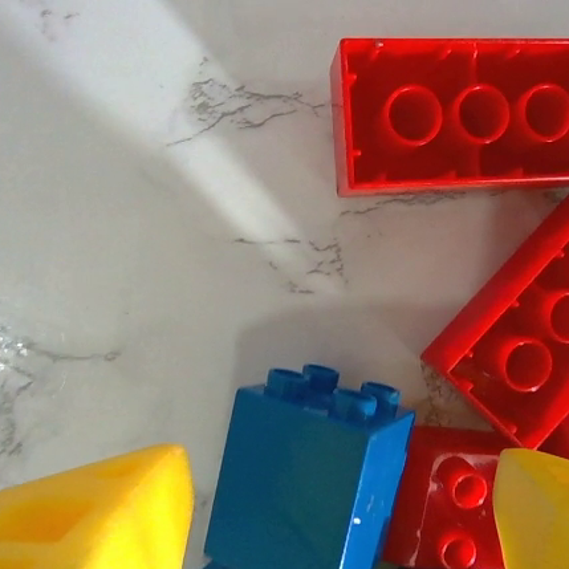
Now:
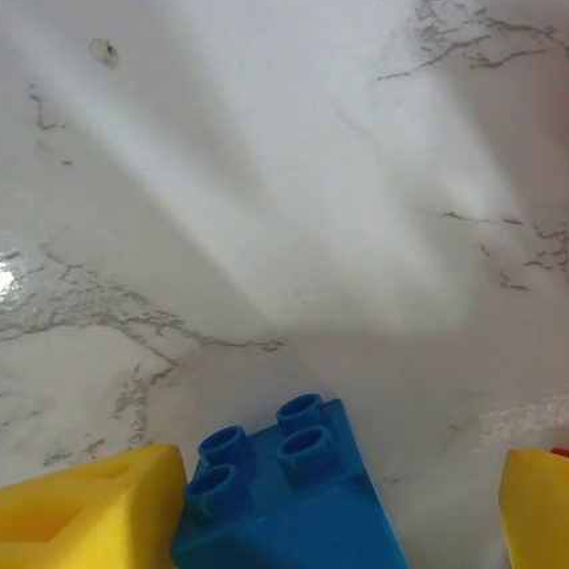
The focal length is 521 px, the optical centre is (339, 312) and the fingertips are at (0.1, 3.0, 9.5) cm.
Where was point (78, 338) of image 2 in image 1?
out of view
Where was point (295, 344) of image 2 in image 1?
[129, 352]
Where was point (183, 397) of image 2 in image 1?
[44, 403]
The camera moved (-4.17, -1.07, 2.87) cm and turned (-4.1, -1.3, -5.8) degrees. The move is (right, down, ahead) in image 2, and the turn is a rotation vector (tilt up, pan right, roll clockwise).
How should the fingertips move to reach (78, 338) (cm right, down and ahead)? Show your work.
Same point in image 1: out of view, so can't triangulate
Depth by eye ≈ 9.9 cm
Right of the camera = (x - centre x) · depth / focal length = (78 - 339) · 9.9 / 521 = -5.0 cm
Down from the camera = (y - centre y) · depth / focal length = (338 - 312) · 9.9 / 521 = 0.5 cm
From the fingertips = (right, down, depth) - fingertips = (-5.0, 0.5, 9.9) - (0.1, 3.0, 9.5) = (-5.1, -2.5, 0.4) cm
Would closing now pinch that exact spot? no
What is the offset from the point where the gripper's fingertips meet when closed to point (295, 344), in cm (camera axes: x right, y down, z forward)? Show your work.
Same point in image 1: (129, 352)
Lens distortion: small
With the camera's turn undone = (129, 352) rotated by (4.1, 1.3, 5.8) degrees = (142, 294)
Disparity in x = 142 - 295 = -153 px
Pixels from centre = 142 - 339 = -197 px
Depth = (focal length · move right - pixels from centre · move ahead) / disparity = (521 · (-4.17) - (-197) · 2.87) / (-153) = (-2172.57 - (-565.39)) / (-153) = -1607.18 / (-153) = 10.5 cm
Right of the camera = (x - centre x) · depth / focal length = (295 - 339) · 10.5 / 521 = -0.9 cm
Down from the camera = (y - centre y) · depth / focal length = (344 - 312) · 10.5 / 521 = 0.6 cm
From the fingertips = (right, down, depth) - fingertips = (-0.9, 0.6, 10.5) - (0.1, 3.0, 9.5) = (-1.0, -2.4, 1.0) cm
Would closing now pinch that exact spot? no
